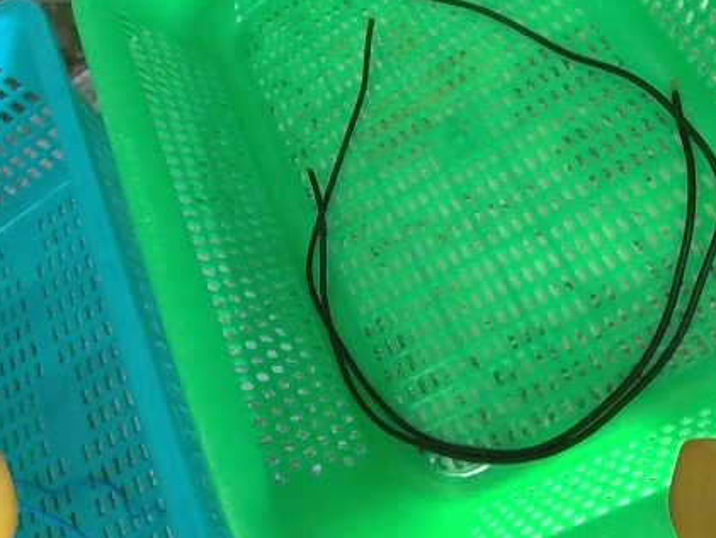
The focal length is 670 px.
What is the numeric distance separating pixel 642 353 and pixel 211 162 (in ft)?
0.703

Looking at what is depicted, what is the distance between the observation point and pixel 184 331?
0.254 m

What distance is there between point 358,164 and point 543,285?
113 millimetres

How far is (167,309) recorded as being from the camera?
25.6 centimetres

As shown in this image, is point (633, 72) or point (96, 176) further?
point (633, 72)

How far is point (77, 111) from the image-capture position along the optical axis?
29.3cm

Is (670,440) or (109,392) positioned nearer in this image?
(670,440)

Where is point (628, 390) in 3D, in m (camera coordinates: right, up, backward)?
(0.111, -0.050, -0.280)

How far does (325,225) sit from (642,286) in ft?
0.501

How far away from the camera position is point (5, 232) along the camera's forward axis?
1.417 ft

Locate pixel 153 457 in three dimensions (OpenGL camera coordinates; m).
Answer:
(-0.073, -0.067, -0.238)

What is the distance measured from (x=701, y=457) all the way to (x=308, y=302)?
253mm

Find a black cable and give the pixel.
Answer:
[534,455]

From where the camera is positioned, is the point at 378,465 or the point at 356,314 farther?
the point at 356,314

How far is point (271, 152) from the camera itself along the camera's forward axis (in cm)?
36.7

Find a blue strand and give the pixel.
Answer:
[72, 528]

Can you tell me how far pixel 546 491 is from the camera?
259mm

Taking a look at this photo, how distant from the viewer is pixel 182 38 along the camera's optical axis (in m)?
0.364

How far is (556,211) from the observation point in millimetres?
308

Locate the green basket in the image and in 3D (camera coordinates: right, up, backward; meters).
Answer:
(211, 380), at (-0.055, -0.041, -0.248)
